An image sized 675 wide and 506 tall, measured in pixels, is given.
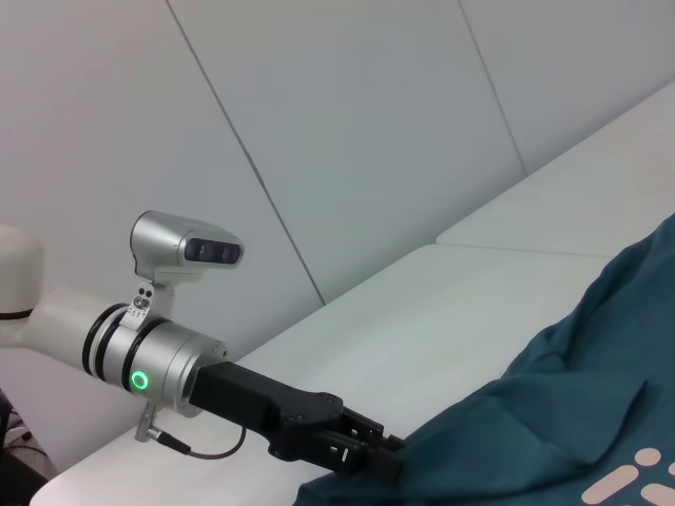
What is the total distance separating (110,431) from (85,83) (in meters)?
0.438

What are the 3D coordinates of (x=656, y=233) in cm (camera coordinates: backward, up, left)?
(-58.5, 2.1, -28.3)

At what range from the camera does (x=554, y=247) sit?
689mm

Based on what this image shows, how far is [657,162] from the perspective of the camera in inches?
30.29

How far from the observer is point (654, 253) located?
1.825 ft

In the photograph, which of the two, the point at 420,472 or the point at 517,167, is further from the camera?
the point at 517,167

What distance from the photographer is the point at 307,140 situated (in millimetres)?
880

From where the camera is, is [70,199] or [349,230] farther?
[349,230]

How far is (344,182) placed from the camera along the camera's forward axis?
0.909m

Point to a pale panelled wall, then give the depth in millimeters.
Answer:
(348, 137), 899 millimeters

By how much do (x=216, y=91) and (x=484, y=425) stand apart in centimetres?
57.1

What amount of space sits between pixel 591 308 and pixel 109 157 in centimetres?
58.3

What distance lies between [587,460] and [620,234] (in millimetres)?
329

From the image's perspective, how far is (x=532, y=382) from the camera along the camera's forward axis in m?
0.457

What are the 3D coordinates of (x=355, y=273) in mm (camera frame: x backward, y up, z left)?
(-939, -26, -18)

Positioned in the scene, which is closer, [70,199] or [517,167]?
[70,199]

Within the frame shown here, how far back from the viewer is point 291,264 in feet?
2.960

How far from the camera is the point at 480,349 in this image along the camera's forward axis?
56.6 cm
